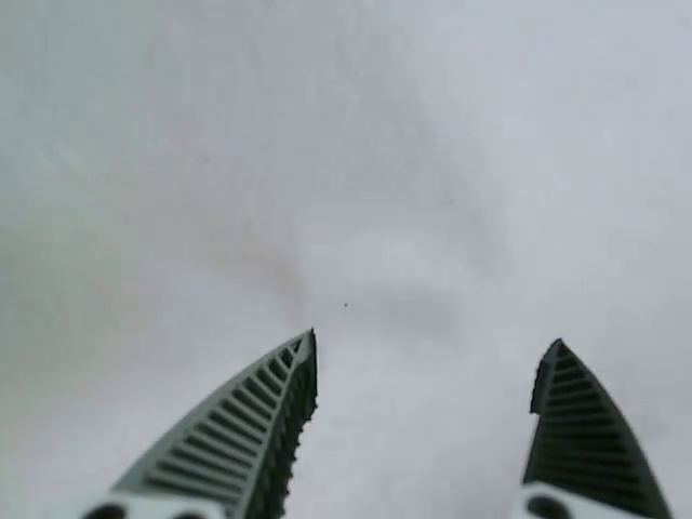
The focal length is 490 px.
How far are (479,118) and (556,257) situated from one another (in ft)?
0.148

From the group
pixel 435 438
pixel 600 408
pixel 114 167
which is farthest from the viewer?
pixel 435 438

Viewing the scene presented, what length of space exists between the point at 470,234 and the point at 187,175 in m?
0.077

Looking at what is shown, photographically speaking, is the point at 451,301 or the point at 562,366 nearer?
the point at 562,366

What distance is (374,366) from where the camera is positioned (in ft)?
0.459

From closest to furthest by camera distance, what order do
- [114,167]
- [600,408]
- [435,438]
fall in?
1. [600,408]
2. [114,167]
3. [435,438]

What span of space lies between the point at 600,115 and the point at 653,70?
18 millimetres

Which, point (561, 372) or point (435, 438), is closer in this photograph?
point (561, 372)

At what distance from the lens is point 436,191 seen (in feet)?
0.429

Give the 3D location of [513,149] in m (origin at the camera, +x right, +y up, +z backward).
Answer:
(0.045, 0.030, -0.131)

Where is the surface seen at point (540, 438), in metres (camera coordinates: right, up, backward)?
(0.036, -0.033, -0.092)

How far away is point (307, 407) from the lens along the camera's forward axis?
0.369 ft

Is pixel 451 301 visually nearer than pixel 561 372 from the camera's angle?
No

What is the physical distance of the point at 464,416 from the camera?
14.6 centimetres

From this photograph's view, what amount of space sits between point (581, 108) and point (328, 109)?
67 mm

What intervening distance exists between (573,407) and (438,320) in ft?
0.156

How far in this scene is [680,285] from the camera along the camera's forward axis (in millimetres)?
144

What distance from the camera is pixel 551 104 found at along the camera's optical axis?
0.424 feet

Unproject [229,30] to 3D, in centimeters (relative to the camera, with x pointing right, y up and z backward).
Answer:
(-2.8, 5.6, -11.8)

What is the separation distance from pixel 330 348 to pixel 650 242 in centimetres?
9.6

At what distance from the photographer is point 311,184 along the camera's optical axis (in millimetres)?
127

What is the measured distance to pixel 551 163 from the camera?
13.2 centimetres

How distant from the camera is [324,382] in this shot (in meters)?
0.140
